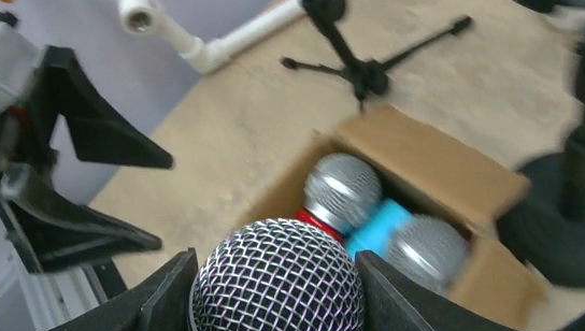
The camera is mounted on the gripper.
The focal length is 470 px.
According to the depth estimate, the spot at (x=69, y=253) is 12.2 inches from the camera.
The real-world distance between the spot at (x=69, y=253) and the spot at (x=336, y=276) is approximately 10.2 inches.
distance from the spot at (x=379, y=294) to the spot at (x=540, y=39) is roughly 16.7 inches
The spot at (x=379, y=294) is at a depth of 3.7 inches.
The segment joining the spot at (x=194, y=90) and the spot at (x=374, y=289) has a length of 22.0 inches.
